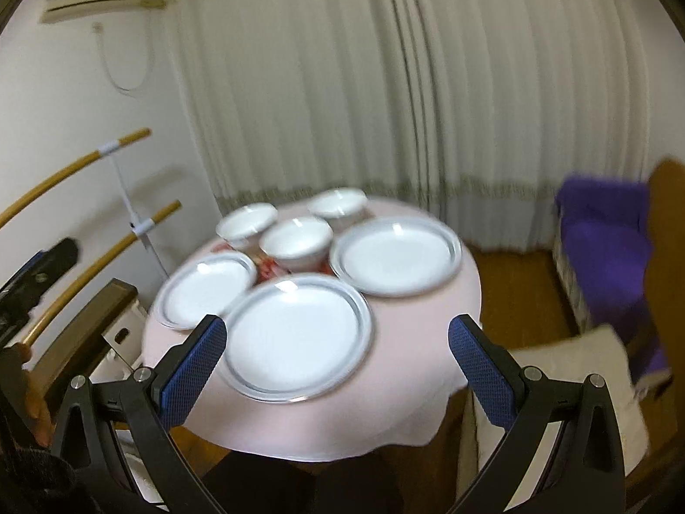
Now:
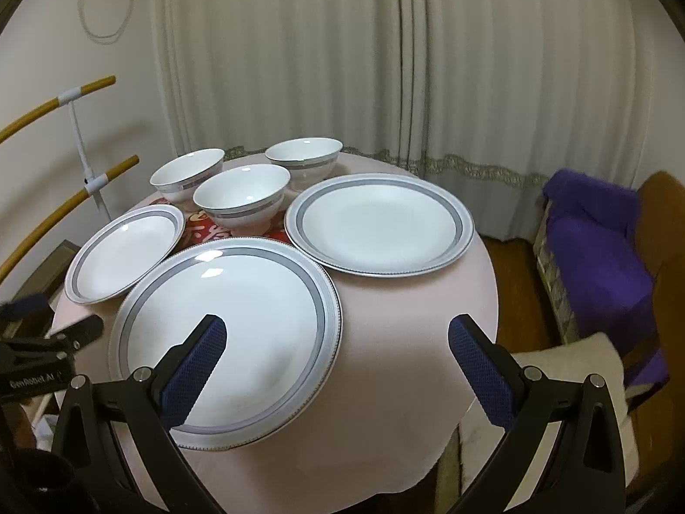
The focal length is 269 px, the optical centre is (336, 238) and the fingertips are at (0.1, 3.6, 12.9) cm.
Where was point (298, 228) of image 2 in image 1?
[340, 265]
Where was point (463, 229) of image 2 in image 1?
[455, 253]
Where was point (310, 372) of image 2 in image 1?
[349, 365]
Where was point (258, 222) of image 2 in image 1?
[311, 262]
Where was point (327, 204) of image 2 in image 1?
[360, 245]
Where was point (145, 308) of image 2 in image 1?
[240, 328]
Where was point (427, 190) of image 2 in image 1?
[431, 226]
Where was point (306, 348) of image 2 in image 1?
[350, 346]
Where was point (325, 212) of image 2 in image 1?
[358, 252]
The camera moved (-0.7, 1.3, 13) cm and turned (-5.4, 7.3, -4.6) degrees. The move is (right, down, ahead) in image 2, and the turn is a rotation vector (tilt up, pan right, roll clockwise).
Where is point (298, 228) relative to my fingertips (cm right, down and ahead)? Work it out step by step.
Match in image 1: (340, 265)
Lens distortion: too large to triangulate
Depth ~ 28.3 cm
Right of the camera = (x - centre x) * depth / focal length = (298 - 336) * 28.3 / 269 = -4.0 cm
Down from the camera = (y - centre y) * depth / focal length = (228 - 238) * 28.3 / 269 = -1.1 cm
From the fingertips = (right, down, depth) - fingertips = (-4.0, -1.1, 28.3) - (0.1, 3.6, 12.9) = (-4.1, -4.7, 15.4) cm
Would the fingertips close on that exact spot? no
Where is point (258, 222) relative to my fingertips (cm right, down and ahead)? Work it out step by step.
Match in image 1: (311, 262)
Lens distortion: too large to triangulate
Depth ~ 28.5 cm
Right of the camera ~ -8.5 cm
Down from the camera ~ -1.7 cm
From the fingertips = (right, down, depth) - fingertips = (-8.5, -1.7, 28.5) - (0.1, 3.6, 12.9) = (-8.6, -5.3, 15.6) cm
Would the fingertips close on that exact spot? no
